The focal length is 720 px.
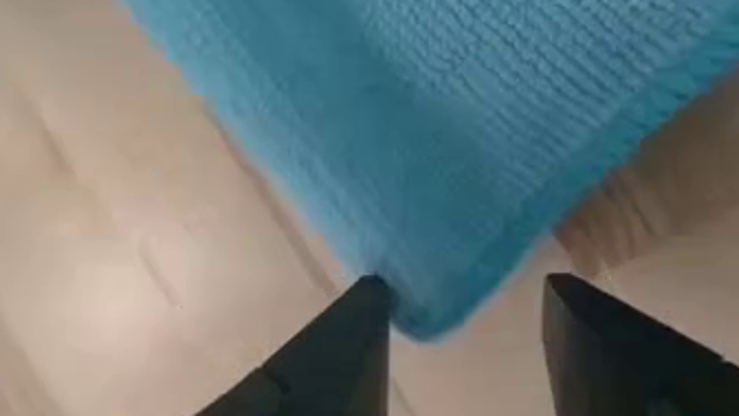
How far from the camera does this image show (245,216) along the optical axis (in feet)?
0.469

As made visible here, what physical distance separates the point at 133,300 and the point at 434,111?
0.089 meters

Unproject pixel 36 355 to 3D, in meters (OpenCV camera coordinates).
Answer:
(-0.085, 0.037, 0.186)

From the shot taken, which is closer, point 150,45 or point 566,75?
point 566,75

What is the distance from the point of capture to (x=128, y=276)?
0.534 feet

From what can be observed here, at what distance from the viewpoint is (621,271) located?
0.111 metres

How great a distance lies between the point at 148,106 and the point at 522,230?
0.269ft

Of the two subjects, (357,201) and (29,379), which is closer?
(357,201)

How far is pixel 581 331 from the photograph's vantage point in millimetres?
89

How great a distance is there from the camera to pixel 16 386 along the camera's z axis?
0.635ft

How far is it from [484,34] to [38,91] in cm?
10.6

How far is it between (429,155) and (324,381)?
2.09 inches

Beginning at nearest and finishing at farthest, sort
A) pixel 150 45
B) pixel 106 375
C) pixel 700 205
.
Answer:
pixel 700 205 < pixel 150 45 < pixel 106 375

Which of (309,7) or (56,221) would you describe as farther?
(56,221)

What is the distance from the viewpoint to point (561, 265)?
0.115 metres

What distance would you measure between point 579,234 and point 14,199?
0.134 meters

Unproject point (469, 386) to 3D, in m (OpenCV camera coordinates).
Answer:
(0.018, 0.032, 0.129)

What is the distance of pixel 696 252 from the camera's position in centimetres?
10.5

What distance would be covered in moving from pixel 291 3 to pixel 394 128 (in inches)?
1.09

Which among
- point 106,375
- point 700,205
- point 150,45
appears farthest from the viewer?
point 106,375

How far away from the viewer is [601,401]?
84mm

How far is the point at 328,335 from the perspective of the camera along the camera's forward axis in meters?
0.083

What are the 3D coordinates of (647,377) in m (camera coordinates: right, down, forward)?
(0.028, 0.017, 0.072)
